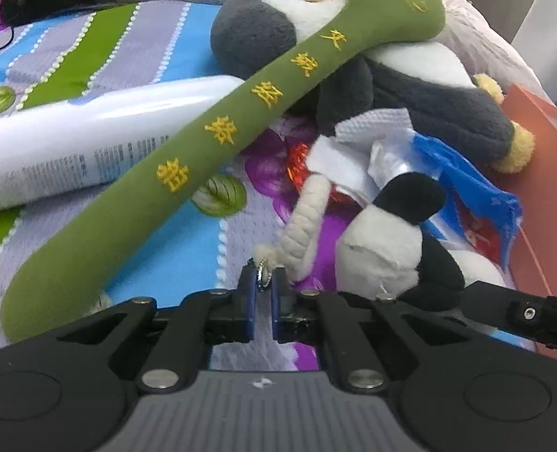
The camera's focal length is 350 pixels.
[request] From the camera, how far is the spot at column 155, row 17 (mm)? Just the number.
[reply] 343
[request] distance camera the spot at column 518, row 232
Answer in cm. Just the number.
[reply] 26.6
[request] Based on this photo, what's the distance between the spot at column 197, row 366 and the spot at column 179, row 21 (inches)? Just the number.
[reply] 16.0
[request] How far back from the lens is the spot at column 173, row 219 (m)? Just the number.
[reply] 0.206
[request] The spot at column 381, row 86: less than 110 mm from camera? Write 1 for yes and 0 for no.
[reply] 0
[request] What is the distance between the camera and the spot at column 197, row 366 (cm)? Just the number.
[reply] 6.6
